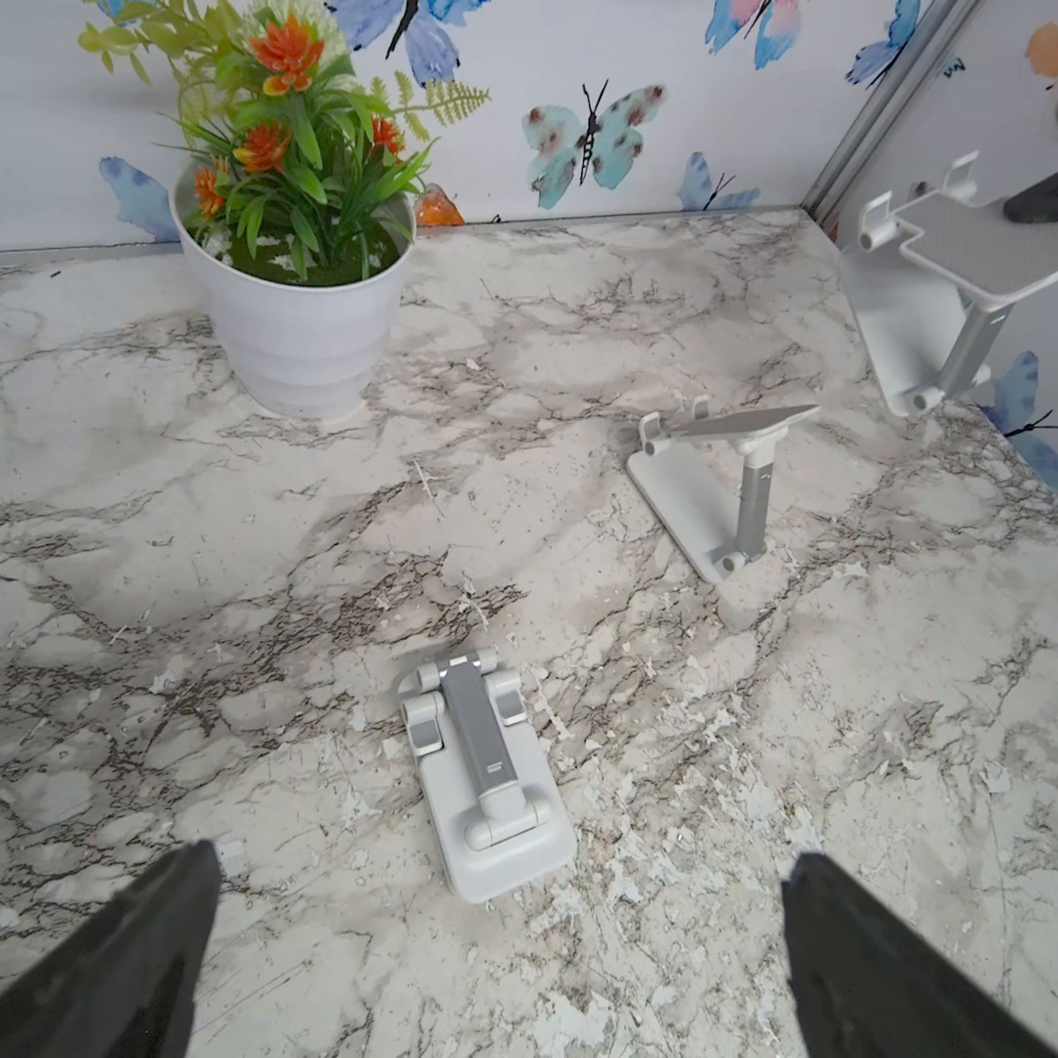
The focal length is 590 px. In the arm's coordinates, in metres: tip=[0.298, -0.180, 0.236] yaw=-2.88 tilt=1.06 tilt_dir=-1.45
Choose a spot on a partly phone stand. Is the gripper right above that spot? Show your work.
Partly phone stand: pixel (496, 809)
Spot straight below the gripper: (377, 923)
Error right in the image ≈ 0.050 m
Error up in the image ≈ 0.044 m
Image right, in the arm's axes = (cos(yaw), sin(yaw)) = (cos(-2.88), sin(-2.88)) = (-0.966, -0.259)
Image up, in the arm's axes = (-sin(yaw), cos(yaw)) = (0.259, -0.966)
Move = error right × image right + error up × image up = 0.050 × (-0.966, -0.259) + 0.044 × (0.259, -0.966) = (-0.037, -0.055) m
Target = tip + move = (0.298, -0.180) + (-0.037, -0.055) = (0.261, -0.235) m
Distance to move = √((-0.037)² + (-0.055)²) = 0.066 m
Lined up (within 0.02 m)? 0.066 ≥ 0.02, so no
